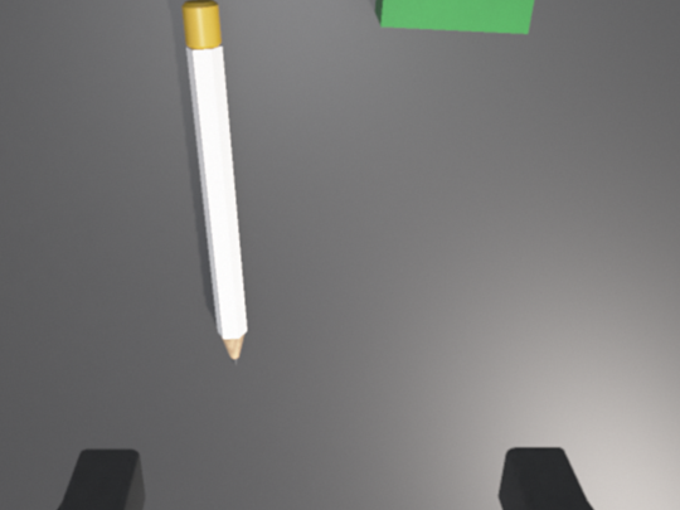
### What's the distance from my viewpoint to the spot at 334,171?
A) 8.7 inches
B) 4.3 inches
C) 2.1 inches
A)

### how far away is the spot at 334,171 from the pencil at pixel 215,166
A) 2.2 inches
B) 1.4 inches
B)

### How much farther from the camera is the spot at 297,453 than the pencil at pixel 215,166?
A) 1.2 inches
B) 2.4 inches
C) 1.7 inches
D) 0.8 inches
B)

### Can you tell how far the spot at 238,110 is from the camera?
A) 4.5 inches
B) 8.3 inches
B)

